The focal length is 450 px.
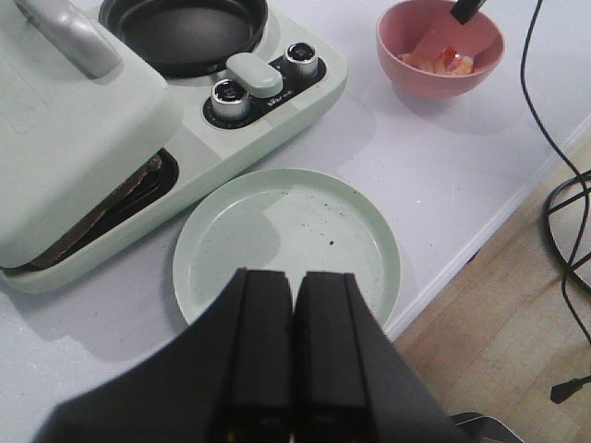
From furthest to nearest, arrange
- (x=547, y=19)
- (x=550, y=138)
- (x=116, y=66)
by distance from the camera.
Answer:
(x=547, y=19), (x=550, y=138), (x=116, y=66)

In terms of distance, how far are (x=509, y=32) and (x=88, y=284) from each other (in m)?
0.57

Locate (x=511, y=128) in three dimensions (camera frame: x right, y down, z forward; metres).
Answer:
(0.230, -0.077, 0.488)

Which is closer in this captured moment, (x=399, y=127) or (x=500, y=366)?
(x=399, y=127)

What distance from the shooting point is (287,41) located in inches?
18.33

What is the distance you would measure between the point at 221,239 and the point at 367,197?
0.470 ft

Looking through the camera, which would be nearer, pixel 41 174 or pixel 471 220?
pixel 41 174

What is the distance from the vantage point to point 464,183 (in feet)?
1.46

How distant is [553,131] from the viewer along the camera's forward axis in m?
0.49

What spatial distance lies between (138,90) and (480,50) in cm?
38.3

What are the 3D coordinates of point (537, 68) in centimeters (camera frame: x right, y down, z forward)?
(28.9, -15.8, 54.6)

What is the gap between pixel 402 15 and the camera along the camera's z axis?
51.3 centimetres

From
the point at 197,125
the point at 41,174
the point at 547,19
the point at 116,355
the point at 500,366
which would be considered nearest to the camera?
the point at 41,174

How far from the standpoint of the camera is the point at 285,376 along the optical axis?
0.08 metres

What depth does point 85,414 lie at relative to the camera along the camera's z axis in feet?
0.20

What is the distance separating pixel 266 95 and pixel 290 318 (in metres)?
0.30

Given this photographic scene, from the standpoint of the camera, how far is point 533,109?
0.50 meters

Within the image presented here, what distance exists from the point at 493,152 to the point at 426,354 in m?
0.79

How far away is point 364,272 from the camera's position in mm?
379

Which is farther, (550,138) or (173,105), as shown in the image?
(550,138)

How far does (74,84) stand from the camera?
0.31 m

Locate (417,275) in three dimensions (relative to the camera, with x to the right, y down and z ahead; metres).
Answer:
(0.103, 0.063, 0.385)

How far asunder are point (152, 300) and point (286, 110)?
0.651 feet
